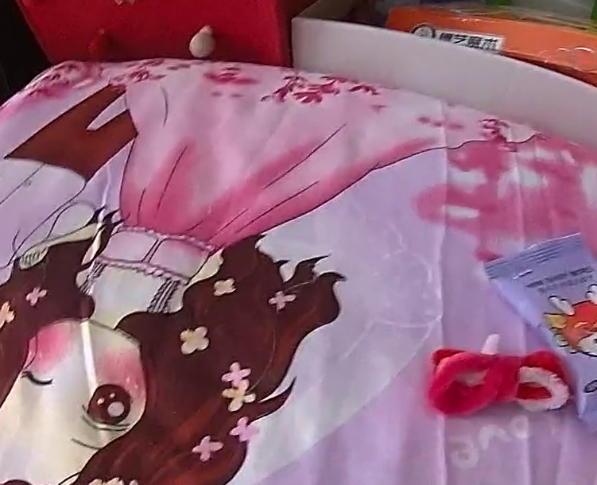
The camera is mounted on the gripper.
* **closer to viewer the spot at pixel (x=45, y=314) vs the spot at pixel (x=569, y=75):** the spot at pixel (x=45, y=314)
* **closer one (the spot at pixel (x=298, y=139), the spot at pixel (x=66, y=224)):** the spot at pixel (x=66, y=224)
* **camera range to the spot at pixel (x=427, y=421):** 17.6cm
* **the spot at pixel (x=541, y=329) z-depth:** 19.3cm
* **depth of the spot at pixel (x=384, y=452):** 16.8cm
